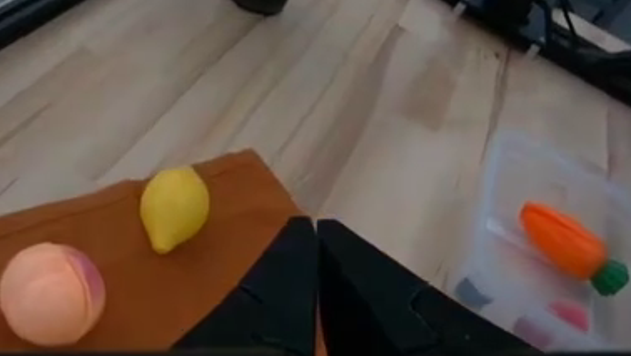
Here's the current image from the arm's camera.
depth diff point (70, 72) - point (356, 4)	-9 inches
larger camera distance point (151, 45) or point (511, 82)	point (511, 82)
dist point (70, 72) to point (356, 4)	14 inches
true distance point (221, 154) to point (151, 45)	5 inches
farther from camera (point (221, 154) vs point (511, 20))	point (511, 20)
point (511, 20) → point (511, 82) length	4 inches
